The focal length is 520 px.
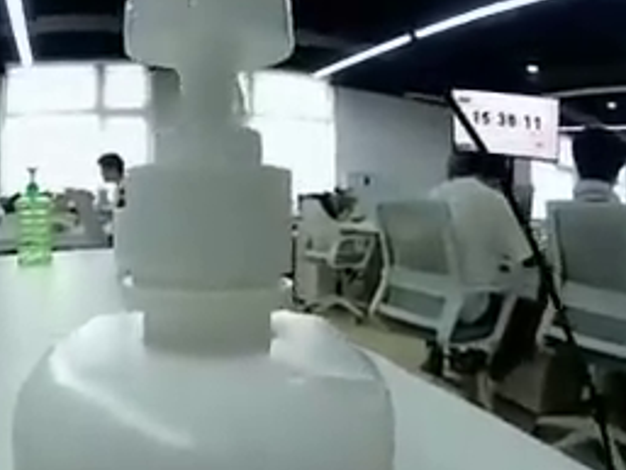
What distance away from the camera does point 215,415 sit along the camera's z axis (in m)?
0.067

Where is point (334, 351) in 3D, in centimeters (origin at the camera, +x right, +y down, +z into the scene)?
(0.4, 2.0, 8.6)

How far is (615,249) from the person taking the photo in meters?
1.520

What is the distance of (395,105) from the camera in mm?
7073

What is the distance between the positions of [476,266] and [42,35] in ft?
17.677

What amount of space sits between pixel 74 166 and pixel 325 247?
11.188 ft

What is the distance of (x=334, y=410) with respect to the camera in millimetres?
73

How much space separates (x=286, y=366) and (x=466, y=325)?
2.020 metres

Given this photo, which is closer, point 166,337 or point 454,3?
point 166,337

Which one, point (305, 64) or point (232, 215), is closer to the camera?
point (232, 215)

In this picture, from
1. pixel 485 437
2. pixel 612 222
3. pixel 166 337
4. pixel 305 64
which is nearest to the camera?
pixel 166 337

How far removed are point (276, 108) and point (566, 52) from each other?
370.4 centimetres

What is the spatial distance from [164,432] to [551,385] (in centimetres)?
227.7

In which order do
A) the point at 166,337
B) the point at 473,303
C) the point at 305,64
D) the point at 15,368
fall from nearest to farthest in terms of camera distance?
the point at 166,337 → the point at 15,368 → the point at 473,303 → the point at 305,64

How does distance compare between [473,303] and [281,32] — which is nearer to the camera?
[281,32]

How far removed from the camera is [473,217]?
195.2cm

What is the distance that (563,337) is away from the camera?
5.461ft

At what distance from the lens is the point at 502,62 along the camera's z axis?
5.511 m

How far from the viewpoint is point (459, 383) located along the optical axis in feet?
7.177

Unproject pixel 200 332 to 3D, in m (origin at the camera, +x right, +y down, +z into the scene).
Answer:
(-0.017, 0.015, 0.077)

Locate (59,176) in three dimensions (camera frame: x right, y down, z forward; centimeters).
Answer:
(-296.6, -80.7, 563.1)

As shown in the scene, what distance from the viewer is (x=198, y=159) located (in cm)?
7.9

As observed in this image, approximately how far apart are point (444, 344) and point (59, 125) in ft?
17.951
